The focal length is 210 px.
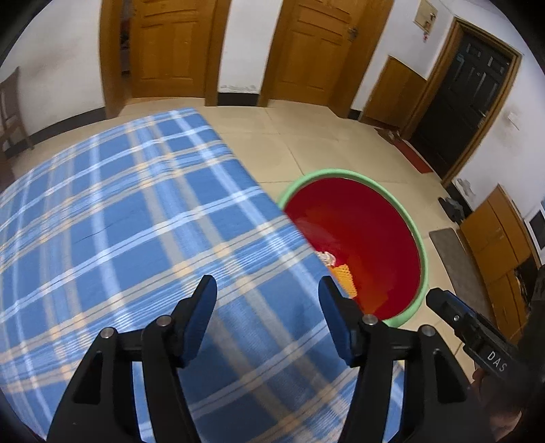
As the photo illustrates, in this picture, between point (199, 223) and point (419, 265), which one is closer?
point (199, 223)

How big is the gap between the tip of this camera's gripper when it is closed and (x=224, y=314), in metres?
0.051

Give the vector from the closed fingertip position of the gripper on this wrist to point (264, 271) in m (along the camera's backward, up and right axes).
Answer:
(-0.044, -0.004, -0.005)

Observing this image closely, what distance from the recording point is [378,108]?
1855mm

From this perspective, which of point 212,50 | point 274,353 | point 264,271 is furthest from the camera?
point 212,50

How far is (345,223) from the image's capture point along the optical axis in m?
0.395

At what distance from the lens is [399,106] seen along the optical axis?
1826 millimetres

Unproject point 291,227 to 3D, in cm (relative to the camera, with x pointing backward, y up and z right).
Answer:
(-20.7, -0.2, 2.1)

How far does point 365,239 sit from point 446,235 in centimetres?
138.7

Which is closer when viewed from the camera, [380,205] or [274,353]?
[274,353]

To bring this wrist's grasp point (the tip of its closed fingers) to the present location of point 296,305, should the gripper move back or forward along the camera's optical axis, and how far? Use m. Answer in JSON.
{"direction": "forward", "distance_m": 0.031}

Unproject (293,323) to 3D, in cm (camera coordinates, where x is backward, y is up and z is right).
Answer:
(-15.2, -7.8, 1.8)

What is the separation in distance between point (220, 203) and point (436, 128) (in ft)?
9.090

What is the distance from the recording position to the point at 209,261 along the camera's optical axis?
170 millimetres

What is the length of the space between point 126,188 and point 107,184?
3.2 cm

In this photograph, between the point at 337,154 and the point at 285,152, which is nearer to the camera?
the point at 285,152

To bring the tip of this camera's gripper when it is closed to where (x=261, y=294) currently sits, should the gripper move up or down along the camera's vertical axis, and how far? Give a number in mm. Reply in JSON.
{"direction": "down", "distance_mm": 21}

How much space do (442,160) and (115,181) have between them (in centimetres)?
274.1

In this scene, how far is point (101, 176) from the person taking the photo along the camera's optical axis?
7.77 inches

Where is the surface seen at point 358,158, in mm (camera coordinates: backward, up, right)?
(-1446, 510, 679)

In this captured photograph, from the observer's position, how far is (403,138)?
2.140 meters

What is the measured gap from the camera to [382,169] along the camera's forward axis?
145.1 cm

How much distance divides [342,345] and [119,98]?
210.6 centimetres

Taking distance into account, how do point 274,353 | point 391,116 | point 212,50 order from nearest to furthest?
1. point 274,353
2. point 212,50
3. point 391,116

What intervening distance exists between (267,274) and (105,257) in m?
0.151

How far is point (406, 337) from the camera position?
6.4cm

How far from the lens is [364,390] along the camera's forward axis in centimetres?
4.2
